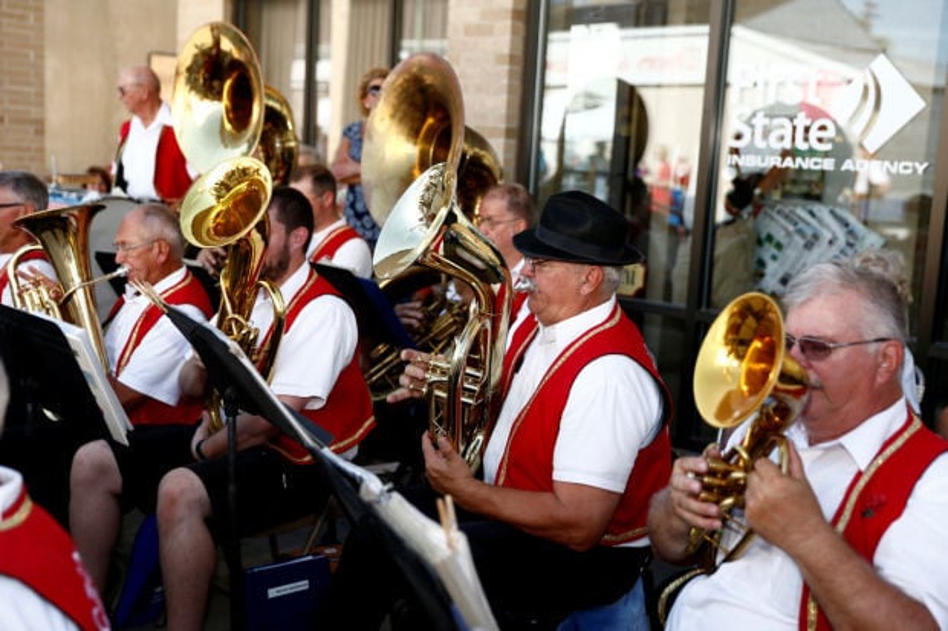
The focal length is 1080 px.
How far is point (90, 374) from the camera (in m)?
2.84
